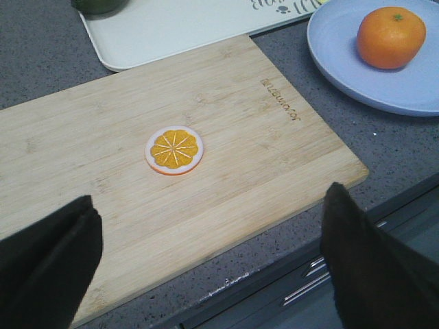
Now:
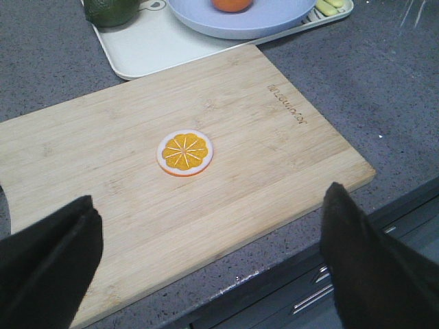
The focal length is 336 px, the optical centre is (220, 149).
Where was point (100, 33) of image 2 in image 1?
[87, 20]
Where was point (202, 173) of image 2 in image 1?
[191, 172]
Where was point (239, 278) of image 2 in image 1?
[228, 280]
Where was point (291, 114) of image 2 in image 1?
[285, 110]
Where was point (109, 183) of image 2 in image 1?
[95, 181]
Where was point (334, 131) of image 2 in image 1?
[328, 129]
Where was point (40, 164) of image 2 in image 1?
[24, 160]
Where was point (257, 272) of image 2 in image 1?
[247, 274]
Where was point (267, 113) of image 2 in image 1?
[260, 108]
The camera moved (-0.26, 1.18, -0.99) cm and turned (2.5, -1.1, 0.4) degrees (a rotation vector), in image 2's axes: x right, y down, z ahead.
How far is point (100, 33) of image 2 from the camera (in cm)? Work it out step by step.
In image 1: (87, 20)
Lens distortion: small
Without the rotation = (87, 20) rotated by (-2.5, 1.1, -0.4) degrees = (96, 38)
Shift in y = 38 - 33 = 5 px, too small to triangulate
Estimated depth: about 49.4 cm
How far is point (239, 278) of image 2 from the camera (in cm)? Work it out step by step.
In image 1: (228, 280)
Lens distortion: small
Without the rotation = (228, 280) rotated by (-2.5, 1.1, -0.4) degrees = (236, 297)
Shift in y = 297 - 278 = 19 px
Pixels from centre = 297 - 149 = 148 px
Depth = (focal length * move down - pixels from centre * move ahead) / shift = (336 * 1.18 - 148 * (-0.99)) / 19 = (396.48 - (-146.52)) / 19 = 543 / 19 = 28.6 cm
